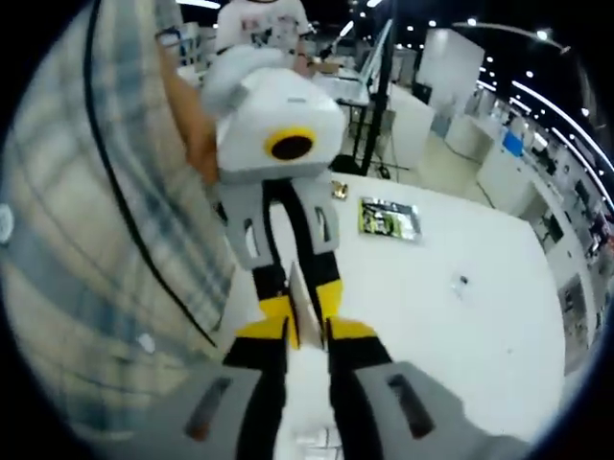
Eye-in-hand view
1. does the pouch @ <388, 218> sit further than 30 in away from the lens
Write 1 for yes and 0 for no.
0
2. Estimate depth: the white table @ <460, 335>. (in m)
approx. 0.247 m
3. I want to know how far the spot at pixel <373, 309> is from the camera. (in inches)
approx. 11.3 in
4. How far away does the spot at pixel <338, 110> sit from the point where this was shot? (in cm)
approx. 8.7 cm
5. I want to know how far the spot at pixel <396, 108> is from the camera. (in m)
approx. 1.453 m
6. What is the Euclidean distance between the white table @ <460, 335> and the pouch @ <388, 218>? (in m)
approx. 0.296 m
